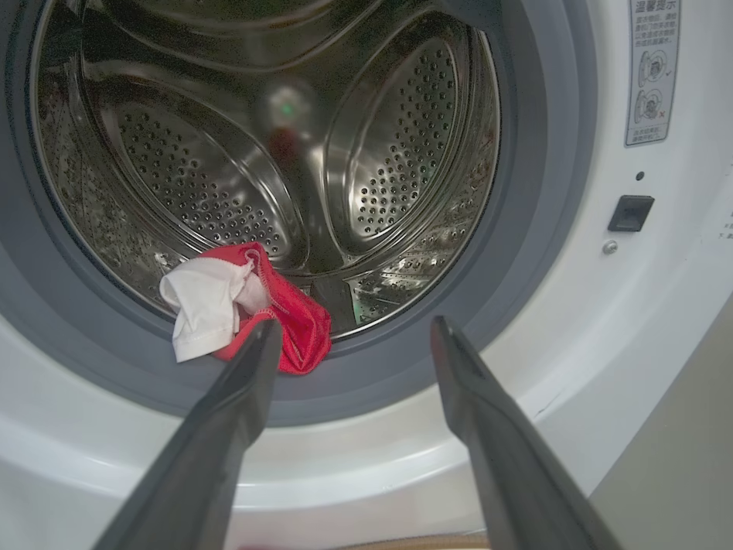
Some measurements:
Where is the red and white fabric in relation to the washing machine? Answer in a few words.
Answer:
In the washing machine's opening
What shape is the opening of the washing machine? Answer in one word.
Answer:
Round
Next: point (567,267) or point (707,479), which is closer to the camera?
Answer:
point (567,267)
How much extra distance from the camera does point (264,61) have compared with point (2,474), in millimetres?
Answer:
231
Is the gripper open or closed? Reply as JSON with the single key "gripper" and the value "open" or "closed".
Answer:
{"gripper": "open"}
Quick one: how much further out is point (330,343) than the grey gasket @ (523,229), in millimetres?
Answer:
87
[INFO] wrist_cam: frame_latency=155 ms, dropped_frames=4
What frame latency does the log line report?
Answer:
The log line reports a frame latency of 155 ms.
